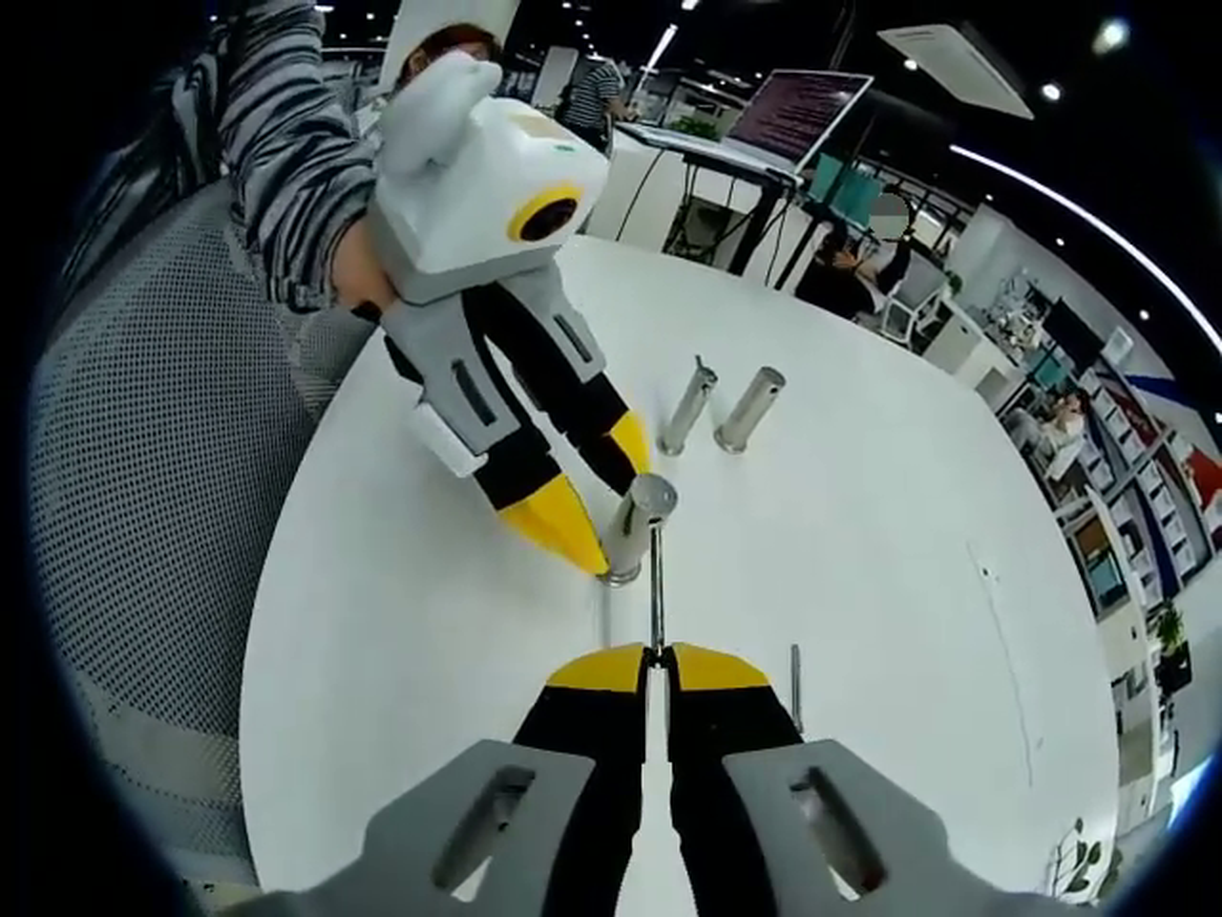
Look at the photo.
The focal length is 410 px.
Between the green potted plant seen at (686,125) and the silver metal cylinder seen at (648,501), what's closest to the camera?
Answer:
The silver metal cylinder.
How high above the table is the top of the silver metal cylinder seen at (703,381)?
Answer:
Roughly 63mm.
